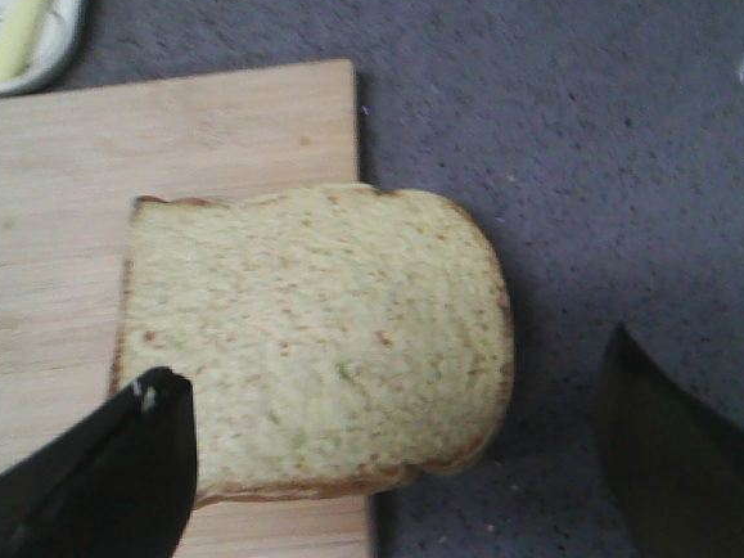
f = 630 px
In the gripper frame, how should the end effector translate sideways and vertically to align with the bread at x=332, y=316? Move the gripper 2 cm left and 4 cm down.
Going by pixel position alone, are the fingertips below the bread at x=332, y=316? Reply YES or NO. YES.
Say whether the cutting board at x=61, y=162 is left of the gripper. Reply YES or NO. YES
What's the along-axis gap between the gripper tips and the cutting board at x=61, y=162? Roughly 18 cm ahead of the tips.
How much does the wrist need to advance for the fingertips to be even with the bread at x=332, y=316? Around 11 cm to go.
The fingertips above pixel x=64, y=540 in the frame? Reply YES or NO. YES.
